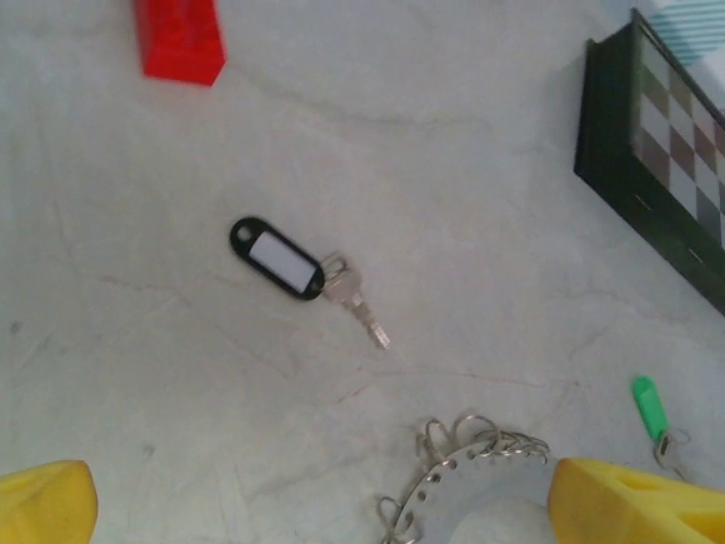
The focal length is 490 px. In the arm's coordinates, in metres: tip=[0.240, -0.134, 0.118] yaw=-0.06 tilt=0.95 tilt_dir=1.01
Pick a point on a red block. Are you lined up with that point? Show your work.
Red block: at (181, 46)
Spot straight below the gripper: (162, 482)
Gap right in the image ≈ -0.016 m (as if seen from straight overhead; perspective puts the point's pixel right of the landing spot)
Gap up in the image ≈ 0.169 m
Image right, in the arm's axes = (cos(yaw), sin(yaw)) = (cos(-0.06), sin(-0.06)) = (0.998, -0.060)
Image up, in the arm's axes = (-sin(yaw), cos(yaw)) = (0.060, 0.998)
Move = gap right * image right + gap up * image up = -0.016 * (0.998, -0.060) + 0.169 * (0.060, 0.998) = (-0.006, 0.170) m
Target = tip + move = (0.240, -0.134) + (-0.006, 0.170) = (0.234, 0.036) m
Length of the move = sqrt((-0.006)^2 + 0.170^2) = 0.170 m
Lined up (within 0.02 m)? 0.170 >= 0.02, so no
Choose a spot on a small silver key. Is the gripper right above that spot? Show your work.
Small silver key: at (343, 278)
Spot straight below the gripper: (162, 482)
Gap right in the image ≈ 0.076 m
Gap up in the image ≈ 0.092 m
Image right, in the arm's axes = (cos(yaw), sin(yaw)) = (cos(-0.06), sin(-0.06)) = (0.998, -0.060)
Image up, in the arm's axes = (-sin(yaw), cos(yaw)) = (0.060, 0.998)
Move = gap right * image right + gap up * image up = 0.076 * (0.998, -0.060) + 0.092 * (0.060, 0.998) = (0.081, 0.087) m
Target = tip + move = (0.240, -0.134) + (0.081, 0.087) = (0.321, -0.047) m
Length of the move = sqrt(0.081^2 + 0.087^2) = 0.119 m
Lined up (within 0.02 m)? 0.119 >= 0.02, so no
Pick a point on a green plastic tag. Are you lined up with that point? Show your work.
Green plastic tag: at (645, 393)
Spot straight below the gripper: (162, 482)
Gap right in the image ≈ 0.332 m
Gap up in the image ≈ 0.054 m
Image right, in the arm's axes = (cos(yaw), sin(yaw)) = (cos(-0.06), sin(-0.06)) = (0.998, -0.060)
Image up, in the arm's axes = (-sin(yaw), cos(yaw)) = (0.060, 0.998)
Move = gap right * image right + gap up * image up = 0.332 * (0.998, -0.060) + 0.054 * (0.060, 0.998) = (0.335, 0.034) m
Target = tip + move = (0.240, -0.134) + (0.335, 0.034) = (0.575, -0.100) m
Length of the move = sqrt(0.335^2 + 0.034^2) = 0.337 m
Lined up (within 0.02 m)? 0.337 >= 0.02, so no
